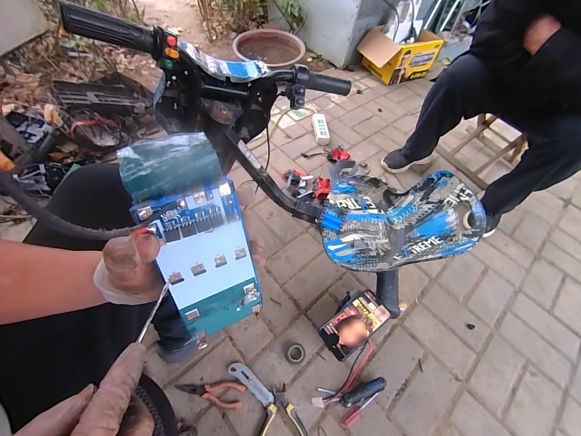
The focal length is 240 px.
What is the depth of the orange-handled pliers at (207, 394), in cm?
57.7
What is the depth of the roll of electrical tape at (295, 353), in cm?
63.8
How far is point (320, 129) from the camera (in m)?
1.152
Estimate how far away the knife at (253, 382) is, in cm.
59.6
